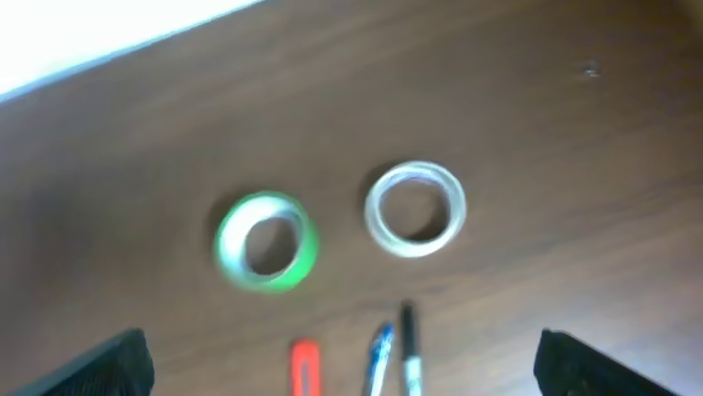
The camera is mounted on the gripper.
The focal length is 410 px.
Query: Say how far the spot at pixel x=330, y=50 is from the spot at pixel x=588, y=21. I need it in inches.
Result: 11.9 inches.
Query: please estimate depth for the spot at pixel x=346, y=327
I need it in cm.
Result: 40.2 centimetres.
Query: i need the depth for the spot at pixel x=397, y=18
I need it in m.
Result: 0.499 metres.
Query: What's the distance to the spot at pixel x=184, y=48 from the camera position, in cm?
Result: 52.0 centimetres.
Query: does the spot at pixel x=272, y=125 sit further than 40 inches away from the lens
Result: No.
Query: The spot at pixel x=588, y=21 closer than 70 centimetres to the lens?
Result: Yes.
